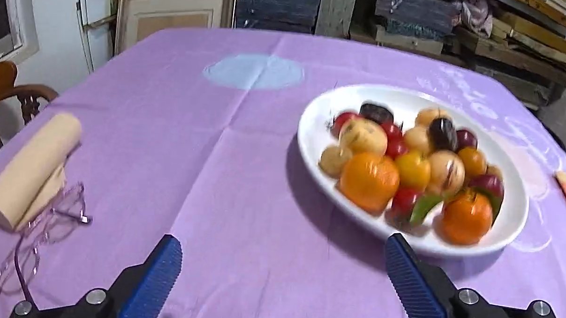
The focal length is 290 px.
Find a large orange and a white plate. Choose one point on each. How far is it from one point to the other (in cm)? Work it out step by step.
Large orange: pixel (369, 181), depth ≈ 20.8 cm
White plate: pixel (512, 215), depth ≈ 20.8 cm
Offset in the image plane ≈ 15.8 cm
Depth offset = 20.8 - 20.8 = 0.0 cm
Total distance = √(offset in the image plane² + depth offset²) = √(15.8² + 0.0²) = 15.8 cm
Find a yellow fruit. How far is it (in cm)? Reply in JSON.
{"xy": [412, 169], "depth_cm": 22.6}
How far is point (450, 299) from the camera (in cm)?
6.6
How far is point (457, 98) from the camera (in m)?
0.473
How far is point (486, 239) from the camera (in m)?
0.197
